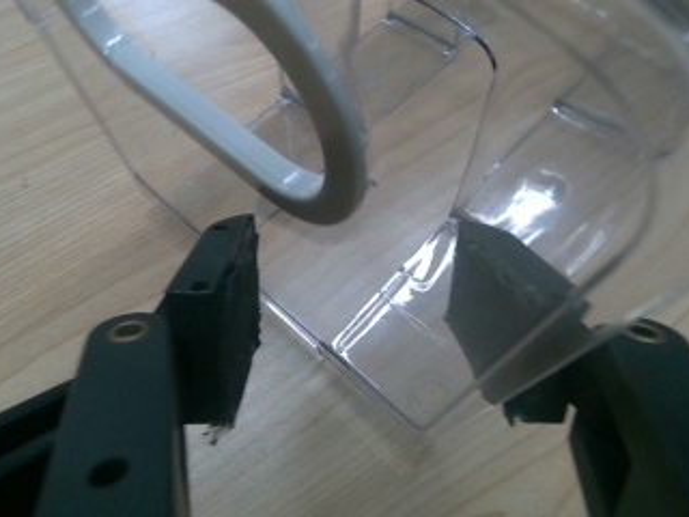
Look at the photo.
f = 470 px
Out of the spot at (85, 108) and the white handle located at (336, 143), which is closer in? The white handle located at (336, 143).
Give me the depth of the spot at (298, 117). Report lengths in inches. 8.5 inches.
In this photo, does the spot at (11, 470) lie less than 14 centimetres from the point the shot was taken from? Yes.
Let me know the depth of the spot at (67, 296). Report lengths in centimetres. 17.3 centimetres.
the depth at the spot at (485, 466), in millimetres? 148 millimetres.
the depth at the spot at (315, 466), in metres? 0.147 metres.
